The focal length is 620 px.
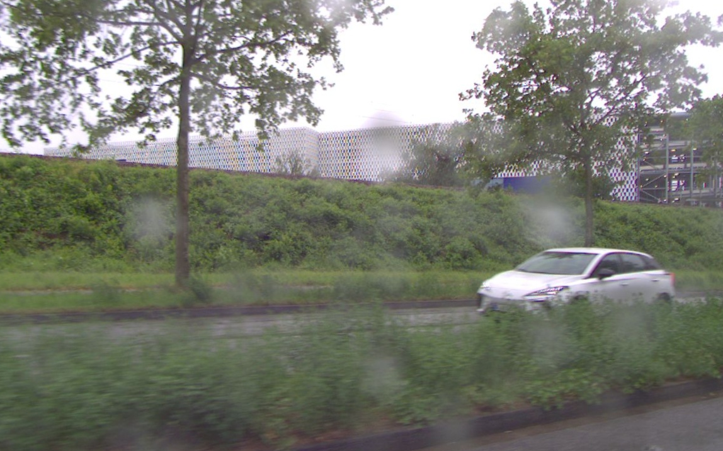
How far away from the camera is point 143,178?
102 feet

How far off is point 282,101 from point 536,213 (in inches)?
1277

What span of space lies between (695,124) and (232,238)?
72.7 ft

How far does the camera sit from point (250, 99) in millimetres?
16845

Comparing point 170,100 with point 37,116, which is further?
point 170,100

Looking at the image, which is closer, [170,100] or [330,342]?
[330,342]

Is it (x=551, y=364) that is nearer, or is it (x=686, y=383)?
(x=551, y=364)

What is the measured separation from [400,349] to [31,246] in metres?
21.9

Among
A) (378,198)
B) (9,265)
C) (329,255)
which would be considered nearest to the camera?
(9,265)

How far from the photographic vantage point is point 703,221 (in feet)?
190

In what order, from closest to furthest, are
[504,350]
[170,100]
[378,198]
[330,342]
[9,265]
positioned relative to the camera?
[330,342], [504,350], [170,100], [9,265], [378,198]

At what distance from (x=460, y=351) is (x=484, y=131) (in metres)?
18.1

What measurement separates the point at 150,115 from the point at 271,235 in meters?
14.6

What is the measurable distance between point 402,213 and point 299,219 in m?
8.00

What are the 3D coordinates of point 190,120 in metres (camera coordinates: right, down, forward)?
(-4.77, -2.81, 16.89)

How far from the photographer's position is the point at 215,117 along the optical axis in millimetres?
17242

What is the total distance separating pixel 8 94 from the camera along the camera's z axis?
12.1 meters

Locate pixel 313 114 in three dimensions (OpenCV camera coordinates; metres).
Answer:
(-1.36, -2.99, 17.39)

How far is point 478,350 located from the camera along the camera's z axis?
568 cm

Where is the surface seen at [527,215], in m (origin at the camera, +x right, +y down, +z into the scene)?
(11.49, -0.66, 45.16)

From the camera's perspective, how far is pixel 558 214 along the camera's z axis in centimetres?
4638

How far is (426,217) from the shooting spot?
37.7 metres

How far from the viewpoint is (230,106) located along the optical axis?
55.3 ft
